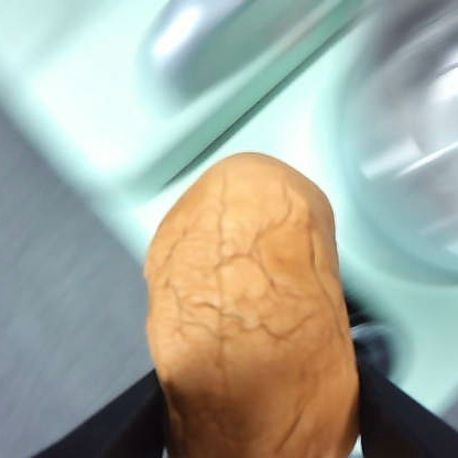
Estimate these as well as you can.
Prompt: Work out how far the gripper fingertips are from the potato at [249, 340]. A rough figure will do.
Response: It measures 2 centimetres.

